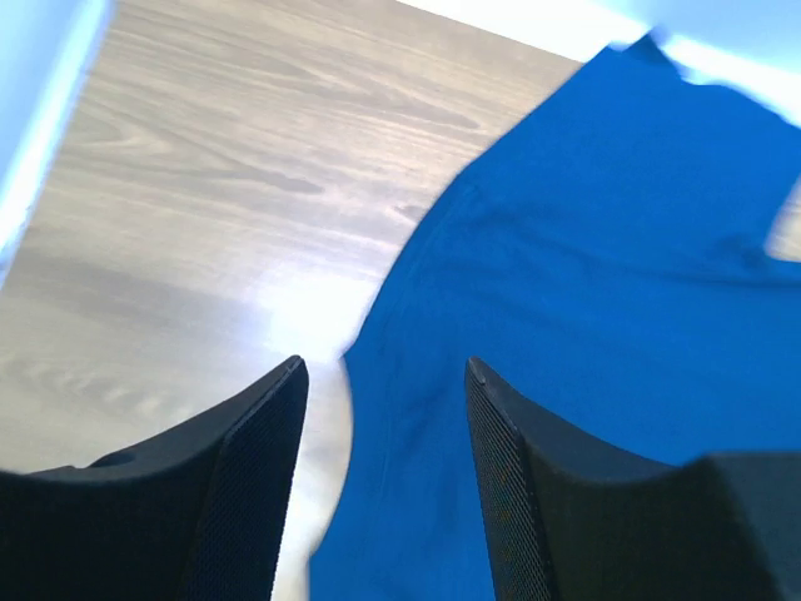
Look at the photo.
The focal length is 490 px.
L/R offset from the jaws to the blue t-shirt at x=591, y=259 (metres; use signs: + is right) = +0.132
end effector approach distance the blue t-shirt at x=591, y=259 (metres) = 0.152
